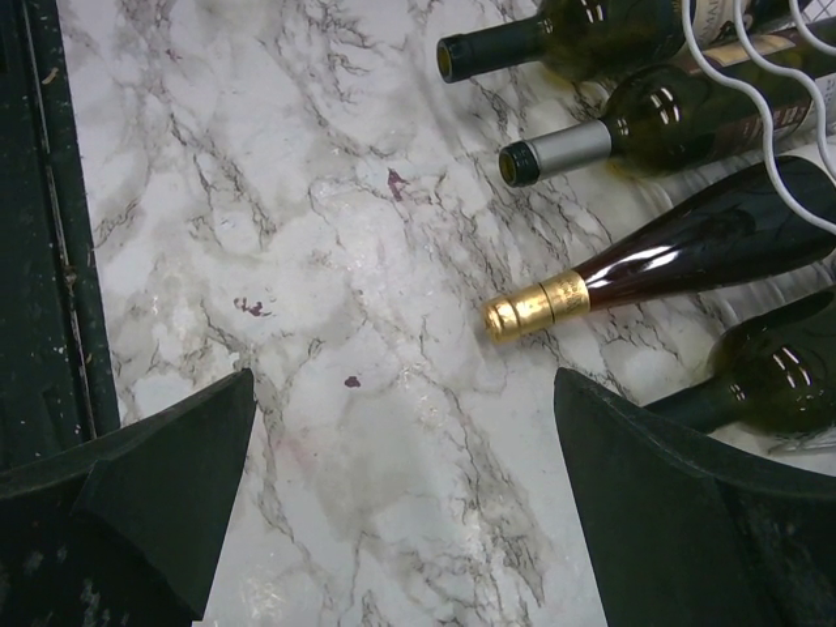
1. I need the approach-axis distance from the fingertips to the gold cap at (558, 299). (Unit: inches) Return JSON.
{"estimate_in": 5.0}
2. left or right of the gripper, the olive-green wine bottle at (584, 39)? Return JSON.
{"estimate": "right"}
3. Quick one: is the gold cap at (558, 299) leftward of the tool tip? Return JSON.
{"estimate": false}
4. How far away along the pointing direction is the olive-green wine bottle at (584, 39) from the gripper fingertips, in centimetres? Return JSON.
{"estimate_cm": 29.2}
